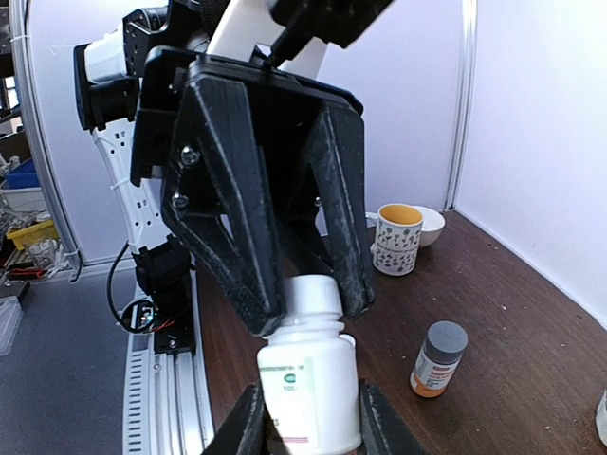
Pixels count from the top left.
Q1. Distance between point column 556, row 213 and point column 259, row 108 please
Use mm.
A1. 722

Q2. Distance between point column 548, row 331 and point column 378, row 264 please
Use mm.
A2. 361

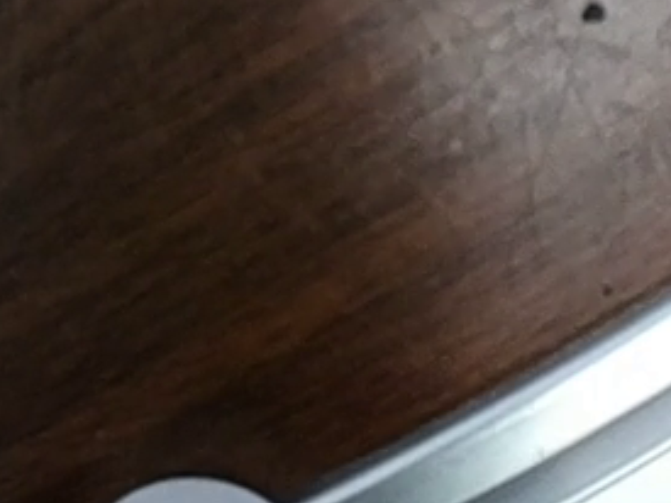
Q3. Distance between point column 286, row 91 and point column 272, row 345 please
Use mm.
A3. 26

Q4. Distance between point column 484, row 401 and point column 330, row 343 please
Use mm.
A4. 20

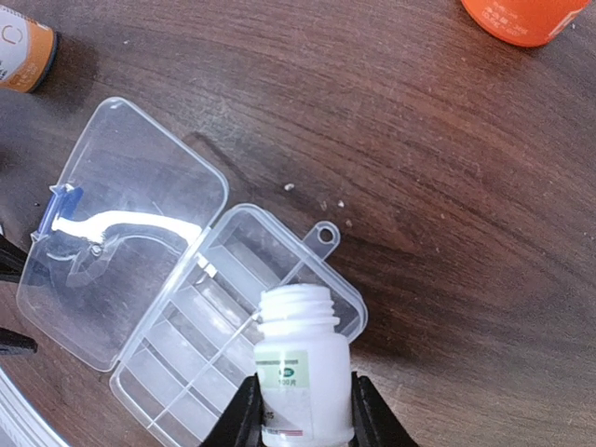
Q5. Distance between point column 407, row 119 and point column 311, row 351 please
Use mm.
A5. 91

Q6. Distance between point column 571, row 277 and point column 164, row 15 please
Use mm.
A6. 238

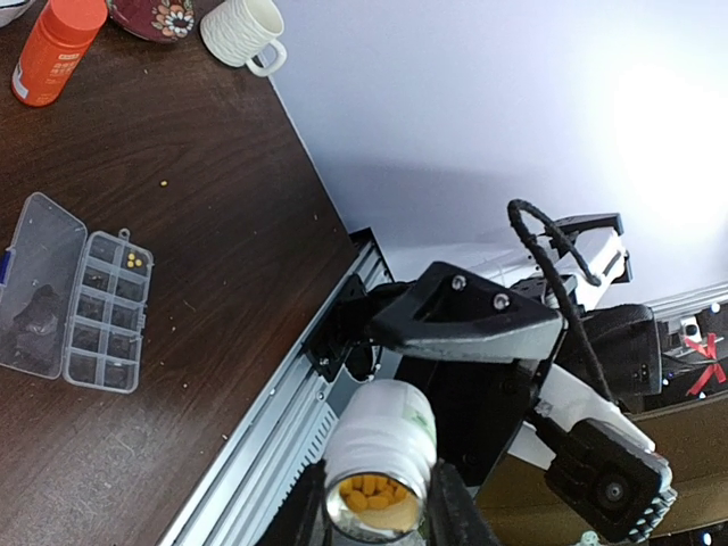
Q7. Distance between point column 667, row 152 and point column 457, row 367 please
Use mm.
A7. 594

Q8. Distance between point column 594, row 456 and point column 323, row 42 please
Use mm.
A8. 673

